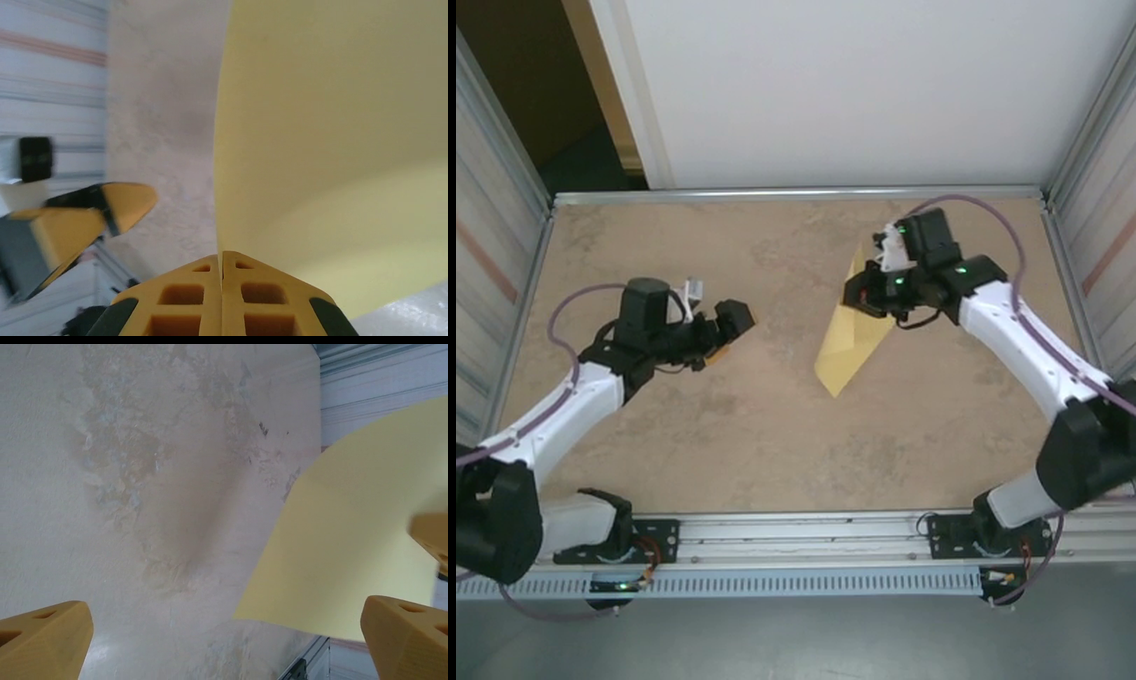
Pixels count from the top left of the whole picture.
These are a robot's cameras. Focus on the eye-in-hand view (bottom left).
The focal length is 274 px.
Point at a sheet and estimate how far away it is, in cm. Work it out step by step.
Position in the image: (350, 554)
Endpoints: (327, 635), (369, 425)
Size in pixels = sqrt((369 - 327)**2 + (635 - 425)**2) = 214 px
Real size ~ 16.4 cm
Depth = focal length * real size / size in pixels = 274 * 16.4 / 214 = 21.0 cm
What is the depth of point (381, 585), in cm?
19.4
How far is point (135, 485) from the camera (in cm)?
24.9
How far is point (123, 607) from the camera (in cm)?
23.7
